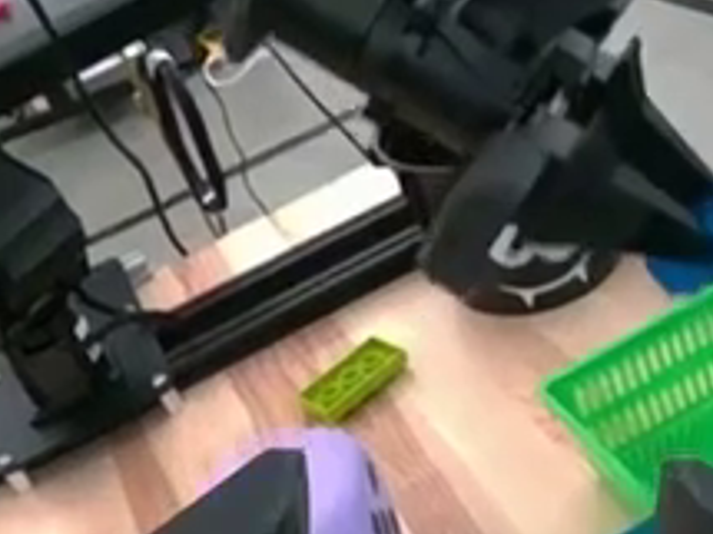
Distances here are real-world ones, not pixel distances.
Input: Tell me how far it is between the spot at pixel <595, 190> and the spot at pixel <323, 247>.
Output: 39.2 centimetres
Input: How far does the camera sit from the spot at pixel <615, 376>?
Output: 51.9 centimetres
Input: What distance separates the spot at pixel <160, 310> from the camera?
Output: 80.5 centimetres
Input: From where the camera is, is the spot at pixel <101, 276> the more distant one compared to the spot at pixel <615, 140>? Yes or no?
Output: yes
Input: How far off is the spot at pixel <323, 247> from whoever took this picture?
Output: 77.3 centimetres
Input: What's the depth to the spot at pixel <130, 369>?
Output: 70.4 centimetres
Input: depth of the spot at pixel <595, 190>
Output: 39.8 centimetres
